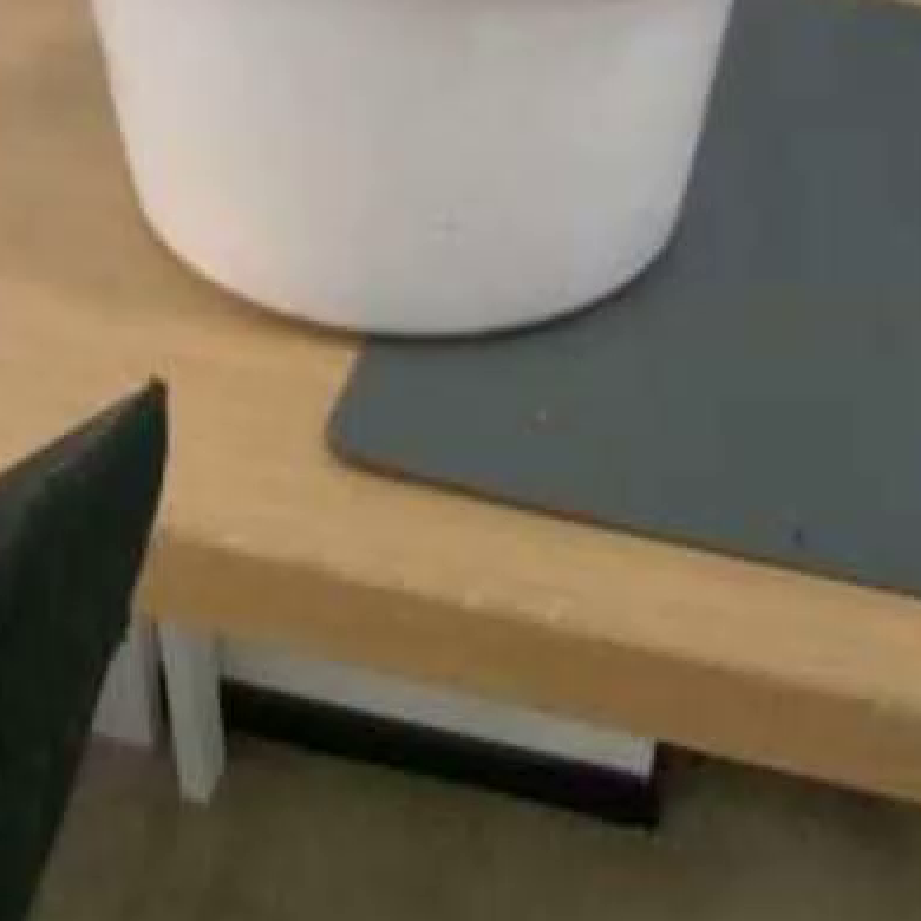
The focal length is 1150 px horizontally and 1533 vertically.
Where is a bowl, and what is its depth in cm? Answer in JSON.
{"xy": [423, 76], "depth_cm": 30.2}
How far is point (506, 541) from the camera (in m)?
0.296
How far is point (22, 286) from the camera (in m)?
0.361
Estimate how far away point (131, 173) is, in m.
0.379
